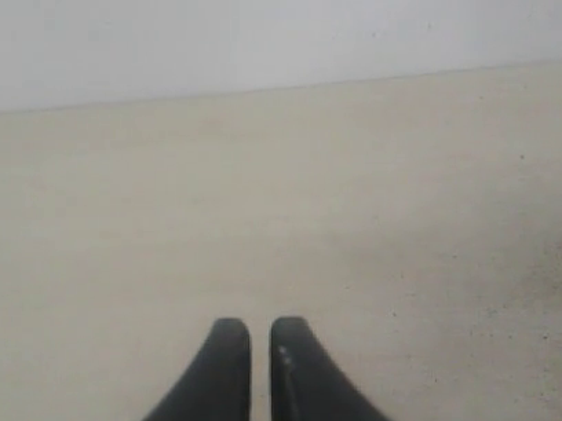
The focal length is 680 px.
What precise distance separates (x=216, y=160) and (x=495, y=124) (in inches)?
8.19

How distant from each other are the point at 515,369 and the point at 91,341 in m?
0.207

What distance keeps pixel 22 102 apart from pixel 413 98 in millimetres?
341

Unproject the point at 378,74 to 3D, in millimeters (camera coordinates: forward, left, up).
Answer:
(596, -85, 119)

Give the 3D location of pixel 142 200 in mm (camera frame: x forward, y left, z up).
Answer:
(461, 95, 7)

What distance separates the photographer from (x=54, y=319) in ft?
1.198

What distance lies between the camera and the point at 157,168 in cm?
49.5

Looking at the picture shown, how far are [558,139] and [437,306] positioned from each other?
202 mm

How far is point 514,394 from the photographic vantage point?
29.9 cm

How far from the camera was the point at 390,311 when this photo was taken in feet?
1.141

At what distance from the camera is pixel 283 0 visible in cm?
55.7

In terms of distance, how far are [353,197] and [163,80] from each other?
0.781 ft

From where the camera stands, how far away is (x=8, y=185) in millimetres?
495

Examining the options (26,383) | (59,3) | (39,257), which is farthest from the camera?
(59,3)

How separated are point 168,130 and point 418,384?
320 mm

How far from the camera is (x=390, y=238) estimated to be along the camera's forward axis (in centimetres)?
40.0

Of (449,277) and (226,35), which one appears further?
(226,35)

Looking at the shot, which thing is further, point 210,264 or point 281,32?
point 281,32

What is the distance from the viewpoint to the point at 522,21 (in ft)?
1.876

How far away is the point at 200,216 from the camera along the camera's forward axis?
17.19 inches

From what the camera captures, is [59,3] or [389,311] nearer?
[389,311]

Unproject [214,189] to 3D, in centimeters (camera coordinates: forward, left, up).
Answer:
(46.5, 4.6, 1.5)

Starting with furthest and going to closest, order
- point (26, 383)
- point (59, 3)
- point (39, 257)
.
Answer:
point (59, 3), point (39, 257), point (26, 383)
